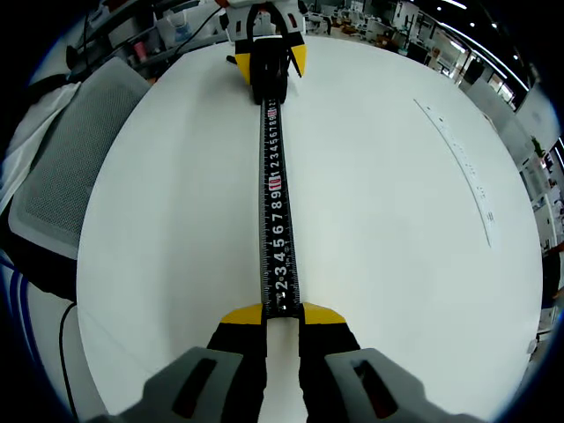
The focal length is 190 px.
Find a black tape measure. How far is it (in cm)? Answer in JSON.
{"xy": [278, 269], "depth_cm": 12.2}
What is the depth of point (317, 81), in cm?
24.2
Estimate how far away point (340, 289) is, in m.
0.131
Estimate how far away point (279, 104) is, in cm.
19.2
